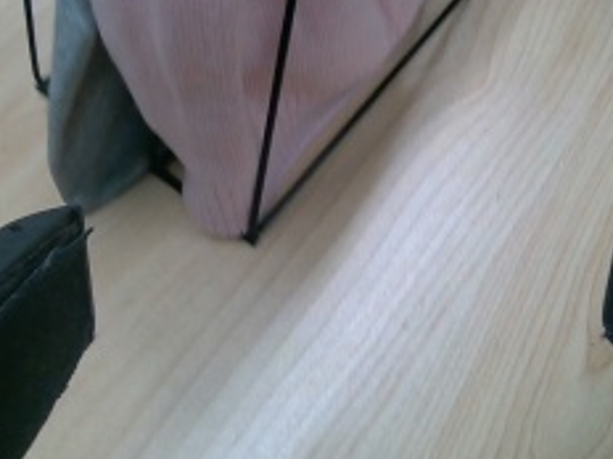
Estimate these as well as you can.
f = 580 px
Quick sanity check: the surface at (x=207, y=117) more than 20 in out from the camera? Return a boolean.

False

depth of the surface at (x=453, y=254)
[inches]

The camera is separated from the surface at (x=453, y=254) by 9.5 in.

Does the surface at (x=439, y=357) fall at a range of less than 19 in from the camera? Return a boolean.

True

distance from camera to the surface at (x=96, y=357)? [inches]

The surface at (x=96, y=357) sits 9.5 in from the camera.

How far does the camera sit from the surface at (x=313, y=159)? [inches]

Along the camera's viewing axis, the surface at (x=313, y=159) is 10.6 in out.

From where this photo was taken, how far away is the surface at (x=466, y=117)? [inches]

The distance from the camera to the surface at (x=466, y=117) is 10.6 in.

